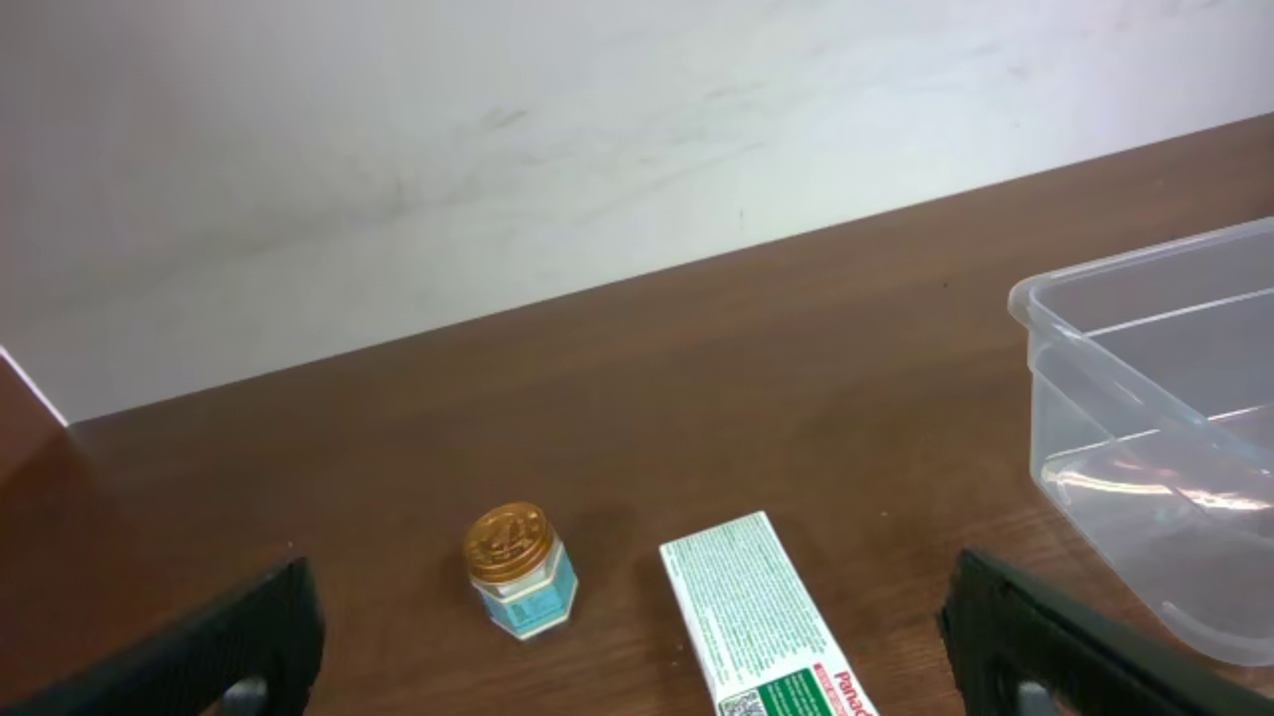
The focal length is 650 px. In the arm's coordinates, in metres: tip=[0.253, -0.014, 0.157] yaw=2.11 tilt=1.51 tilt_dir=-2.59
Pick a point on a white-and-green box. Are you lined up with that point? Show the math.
White-and-green box: pixel (767, 621)
Going straight down, the gripper lands: below the picture
Error right in the picture ~ 0.018 m
Error up in the picture ~ 0.095 m
Picture right, in the arm's axes = (cos(yaw), sin(yaw)) = (cos(2.11), sin(2.11)) = (-0.513, 0.858)
Picture up, in the arm's axes = (-sin(yaw), cos(yaw)) = (-0.858, -0.513)
Move = error right * picture right + error up * picture up = 0.018 * (-0.513, 0.858) + 0.095 * (-0.858, -0.513) = (-0.091, -0.033) m
Target = tip + move = (0.253, -0.014) + (-0.091, -0.033) = (0.162, -0.047) m
Length of the move = sqrt((-0.091)**2 + (-0.033)**2) = 0.097 m
Lined up (within 0.02 m)? 0.097 >= 0.02, so no
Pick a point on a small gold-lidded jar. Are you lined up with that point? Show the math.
Small gold-lidded jar: pixel (516, 567)
Going straight down, the gripper lands: below the picture
Error right in the picture ~ -0.081 m
Error up in the picture ~ 0.129 m
Picture right, in the arm's axes = (cos(yaw), sin(yaw)) = (cos(2.11), sin(2.11)) = (-0.513, 0.858)
Picture up, in the arm's axes = (-sin(yaw), cos(yaw)) = (-0.858, -0.513)
Move = error right * picture right + error up * picture up = -0.081 * (-0.513, 0.858) + 0.129 * (-0.858, -0.513) = (-0.069, -0.136) m
Target = tip + move = (0.253, -0.014) + (-0.069, -0.136) = (0.184, -0.150) m
Length of the move = sqrt((-0.069)**2 + (-0.136)**2) = 0.153 m
Lined up (within 0.02 m)? 0.153 >= 0.02, so no
